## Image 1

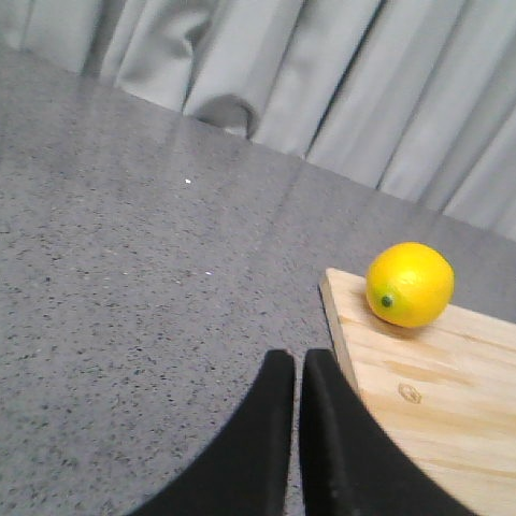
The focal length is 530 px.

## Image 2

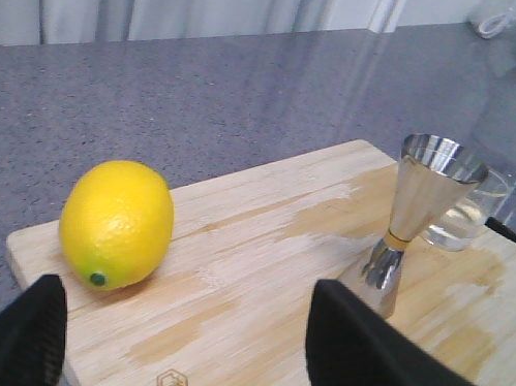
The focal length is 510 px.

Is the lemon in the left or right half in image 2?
Left.
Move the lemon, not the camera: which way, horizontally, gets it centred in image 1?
Left.
